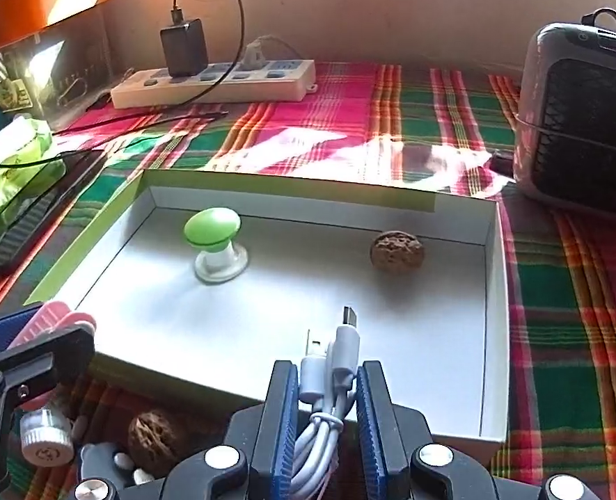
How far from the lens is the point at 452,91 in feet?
1.463

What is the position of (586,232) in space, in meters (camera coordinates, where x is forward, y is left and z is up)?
(0.254, -0.194, 0.014)

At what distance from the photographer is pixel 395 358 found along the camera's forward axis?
0.200m

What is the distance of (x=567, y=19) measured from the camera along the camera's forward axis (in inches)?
16.22

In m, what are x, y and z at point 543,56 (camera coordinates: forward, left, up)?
(0.218, -0.145, 0.122)

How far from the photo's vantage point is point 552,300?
0.711 feet

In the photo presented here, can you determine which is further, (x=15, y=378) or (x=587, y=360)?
(x=587, y=360)

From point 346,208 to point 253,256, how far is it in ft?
0.210

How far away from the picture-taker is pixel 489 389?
0.171 meters

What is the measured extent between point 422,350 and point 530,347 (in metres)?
0.059

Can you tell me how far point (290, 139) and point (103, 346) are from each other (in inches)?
9.22

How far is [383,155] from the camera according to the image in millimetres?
340

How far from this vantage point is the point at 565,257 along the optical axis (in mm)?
240

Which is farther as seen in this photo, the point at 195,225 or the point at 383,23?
the point at 383,23

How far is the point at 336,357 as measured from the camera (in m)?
0.120

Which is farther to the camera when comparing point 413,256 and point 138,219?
point 138,219

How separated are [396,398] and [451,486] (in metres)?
0.120

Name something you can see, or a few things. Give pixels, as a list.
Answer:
- coiled white USB cable [325, 412]
